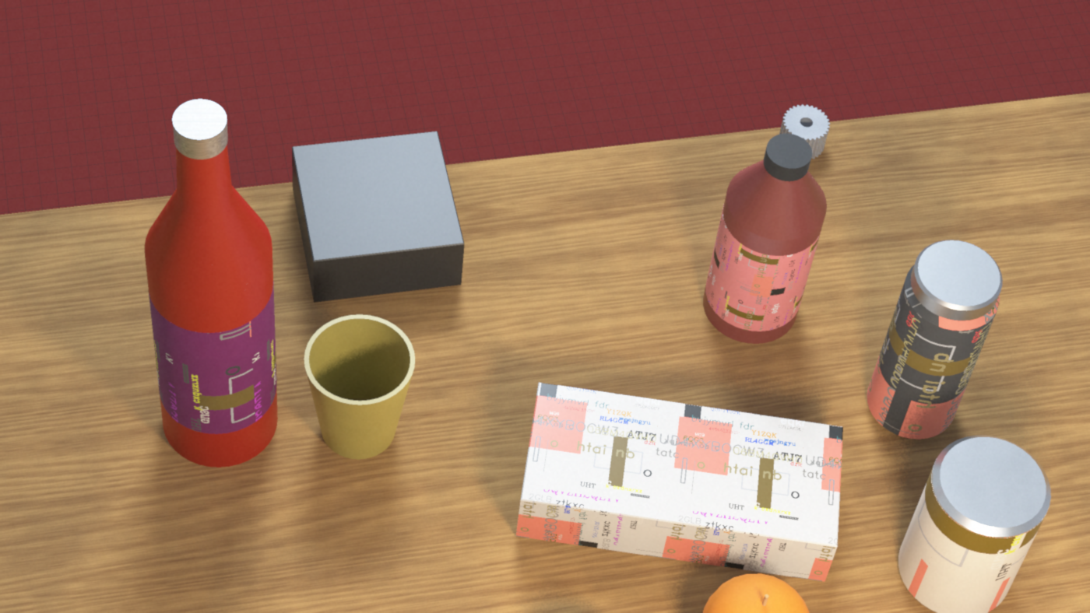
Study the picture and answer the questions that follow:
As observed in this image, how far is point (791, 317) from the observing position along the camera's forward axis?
154.7cm

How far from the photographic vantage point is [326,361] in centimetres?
145.5

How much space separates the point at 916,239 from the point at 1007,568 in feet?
1.04

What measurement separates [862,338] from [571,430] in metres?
0.24

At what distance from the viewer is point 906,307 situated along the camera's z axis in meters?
1.43

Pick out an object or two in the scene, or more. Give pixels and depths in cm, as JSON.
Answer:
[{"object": "box", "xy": [682, 482], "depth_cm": 142.7}, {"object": "jar", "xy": [934, 338], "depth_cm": 142.1}]

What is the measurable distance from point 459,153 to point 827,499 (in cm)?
138.6

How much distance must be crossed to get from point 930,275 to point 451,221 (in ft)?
1.11

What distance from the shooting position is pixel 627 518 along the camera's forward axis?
141.1 cm

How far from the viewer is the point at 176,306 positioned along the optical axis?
1325 millimetres

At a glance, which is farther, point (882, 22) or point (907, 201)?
point (882, 22)

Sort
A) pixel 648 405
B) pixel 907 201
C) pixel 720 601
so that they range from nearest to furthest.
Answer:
1. pixel 720 601
2. pixel 648 405
3. pixel 907 201

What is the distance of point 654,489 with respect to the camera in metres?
1.42

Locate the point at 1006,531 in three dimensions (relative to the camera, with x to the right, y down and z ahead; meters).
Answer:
(0.280, 0.137, 1.349)

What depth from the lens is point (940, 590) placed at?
1.41 meters

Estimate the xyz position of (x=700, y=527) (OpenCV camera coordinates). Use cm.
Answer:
(9.8, 14.0, 140.9)

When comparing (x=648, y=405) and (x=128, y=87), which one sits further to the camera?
(x=128, y=87)

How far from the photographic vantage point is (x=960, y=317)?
140.2cm
